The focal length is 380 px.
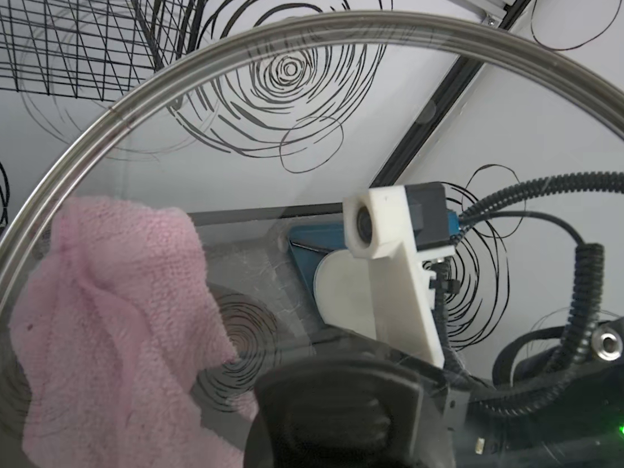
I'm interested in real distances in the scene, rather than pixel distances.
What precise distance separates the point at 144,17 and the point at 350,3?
241 mm

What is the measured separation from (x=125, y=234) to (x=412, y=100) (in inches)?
24.89

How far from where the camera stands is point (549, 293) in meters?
0.573

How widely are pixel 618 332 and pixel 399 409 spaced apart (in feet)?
0.464

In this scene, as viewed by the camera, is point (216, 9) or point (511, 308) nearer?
point (216, 9)

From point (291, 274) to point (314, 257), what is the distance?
2.18 inches

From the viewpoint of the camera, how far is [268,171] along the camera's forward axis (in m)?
0.657

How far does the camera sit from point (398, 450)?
0.244 feet

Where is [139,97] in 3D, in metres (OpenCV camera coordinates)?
(-0.069, -0.051, 0.164)

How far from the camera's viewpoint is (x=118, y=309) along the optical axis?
0.139 metres

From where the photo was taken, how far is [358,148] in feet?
2.350

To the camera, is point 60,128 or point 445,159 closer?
point 60,128

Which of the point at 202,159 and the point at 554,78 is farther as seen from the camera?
the point at 202,159

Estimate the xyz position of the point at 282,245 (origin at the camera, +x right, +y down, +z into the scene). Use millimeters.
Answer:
(-48, 21, 662)

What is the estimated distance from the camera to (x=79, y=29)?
0.398m

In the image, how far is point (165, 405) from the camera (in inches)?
5.24

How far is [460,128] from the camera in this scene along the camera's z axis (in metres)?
0.681
